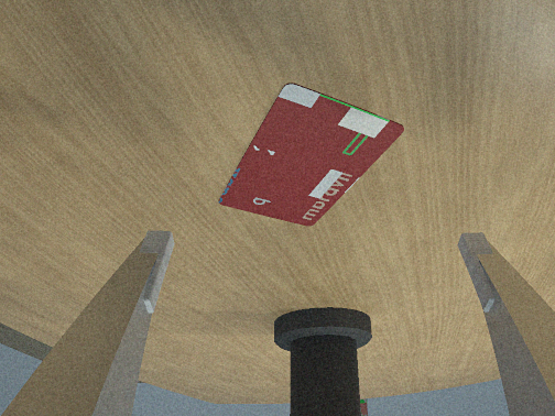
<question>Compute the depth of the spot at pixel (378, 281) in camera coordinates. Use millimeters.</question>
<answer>roughly 291 mm</answer>
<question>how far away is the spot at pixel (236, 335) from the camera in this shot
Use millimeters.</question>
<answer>roughly 412 mm</answer>
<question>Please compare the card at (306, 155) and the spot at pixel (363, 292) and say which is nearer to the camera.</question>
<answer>the card at (306, 155)</answer>
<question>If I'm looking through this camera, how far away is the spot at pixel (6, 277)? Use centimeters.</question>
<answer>roughly 32 cm</answer>
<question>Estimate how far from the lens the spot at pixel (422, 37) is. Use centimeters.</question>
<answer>roughly 12 cm</answer>
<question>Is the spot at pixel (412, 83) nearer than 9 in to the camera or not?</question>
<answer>yes</answer>
